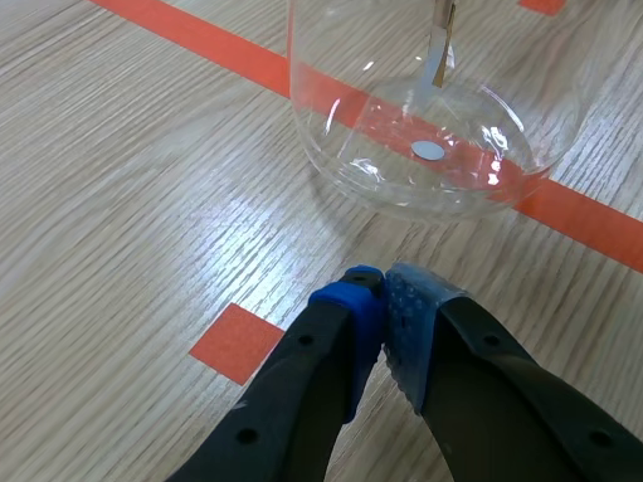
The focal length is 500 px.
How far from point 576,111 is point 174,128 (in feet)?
0.513

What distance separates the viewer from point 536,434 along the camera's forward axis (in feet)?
0.222

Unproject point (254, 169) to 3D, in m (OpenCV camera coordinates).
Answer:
(-0.024, -0.026, 0.181)

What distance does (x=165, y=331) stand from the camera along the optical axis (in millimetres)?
147

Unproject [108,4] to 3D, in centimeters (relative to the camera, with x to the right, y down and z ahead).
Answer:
(-10.3, -11.4, 24.8)

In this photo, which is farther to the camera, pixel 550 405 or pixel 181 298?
pixel 181 298

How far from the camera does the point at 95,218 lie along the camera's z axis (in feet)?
0.567

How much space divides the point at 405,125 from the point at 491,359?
0.412 ft

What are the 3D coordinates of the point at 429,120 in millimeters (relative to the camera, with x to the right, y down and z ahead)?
(41, -46, 190)

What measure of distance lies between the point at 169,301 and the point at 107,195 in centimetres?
5.2

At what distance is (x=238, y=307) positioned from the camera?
0.150 m

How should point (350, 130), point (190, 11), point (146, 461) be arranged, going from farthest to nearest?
point (190, 11) > point (350, 130) > point (146, 461)

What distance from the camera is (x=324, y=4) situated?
238 mm

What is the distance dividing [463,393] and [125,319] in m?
0.105

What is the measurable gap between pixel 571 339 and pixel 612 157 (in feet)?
0.254

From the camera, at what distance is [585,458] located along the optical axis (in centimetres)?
5.9

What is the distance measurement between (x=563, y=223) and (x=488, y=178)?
2.9 centimetres

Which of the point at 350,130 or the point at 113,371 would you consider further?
the point at 350,130

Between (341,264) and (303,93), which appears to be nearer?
(341,264)

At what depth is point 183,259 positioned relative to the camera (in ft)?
0.528

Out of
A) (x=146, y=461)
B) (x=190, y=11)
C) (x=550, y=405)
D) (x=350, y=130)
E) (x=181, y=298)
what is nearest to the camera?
(x=550, y=405)

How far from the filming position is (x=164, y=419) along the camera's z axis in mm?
132

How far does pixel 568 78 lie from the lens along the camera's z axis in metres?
0.201
